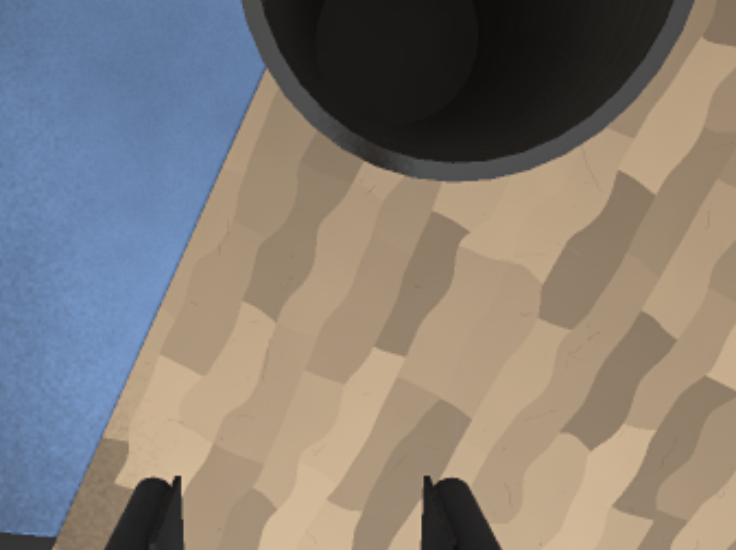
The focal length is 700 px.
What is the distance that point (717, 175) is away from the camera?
0.21m

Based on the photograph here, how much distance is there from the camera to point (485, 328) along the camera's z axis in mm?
214

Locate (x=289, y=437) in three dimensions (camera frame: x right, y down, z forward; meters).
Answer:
(-0.025, 0.052, 0.214)

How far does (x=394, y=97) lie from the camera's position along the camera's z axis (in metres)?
0.20

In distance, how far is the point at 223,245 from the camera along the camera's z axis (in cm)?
20.3

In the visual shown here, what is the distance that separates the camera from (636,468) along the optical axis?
0.740 feet

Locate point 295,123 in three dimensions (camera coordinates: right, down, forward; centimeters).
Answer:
(-2.1, -4.2, 20.0)

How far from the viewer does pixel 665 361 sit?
0.22 meters

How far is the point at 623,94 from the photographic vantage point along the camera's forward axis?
11.7cm

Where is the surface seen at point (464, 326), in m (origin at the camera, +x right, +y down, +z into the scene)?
(0.028, 0.016, 0.214)

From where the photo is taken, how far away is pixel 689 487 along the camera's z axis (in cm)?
22.8

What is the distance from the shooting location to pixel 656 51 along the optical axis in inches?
4.57
